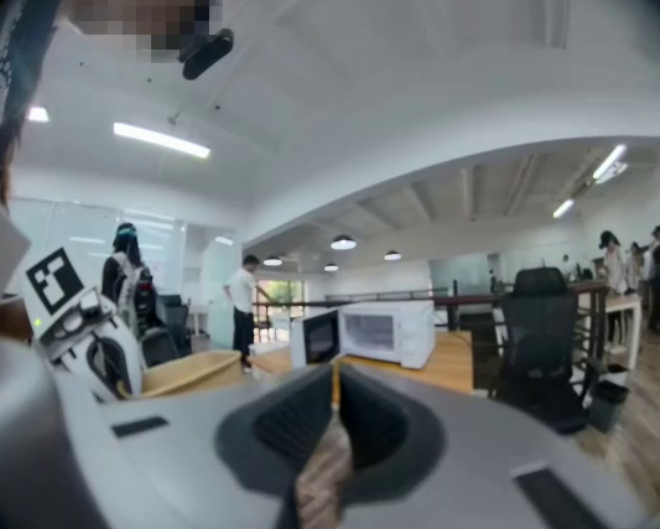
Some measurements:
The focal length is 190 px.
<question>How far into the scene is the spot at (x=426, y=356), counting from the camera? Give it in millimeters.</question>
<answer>677 mm from the camera.</answer>
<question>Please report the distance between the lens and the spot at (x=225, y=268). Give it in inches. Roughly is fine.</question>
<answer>Depth: 130 in.</answer>
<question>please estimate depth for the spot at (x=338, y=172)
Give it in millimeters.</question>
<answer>It's 2064 mm away.</answer>
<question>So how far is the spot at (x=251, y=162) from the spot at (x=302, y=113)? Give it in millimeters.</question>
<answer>Approximately 1319 mm.</answer>
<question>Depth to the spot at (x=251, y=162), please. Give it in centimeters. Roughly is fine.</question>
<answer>Around 312 cm.</answer>
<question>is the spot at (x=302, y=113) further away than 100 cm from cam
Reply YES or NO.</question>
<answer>YES</answer>
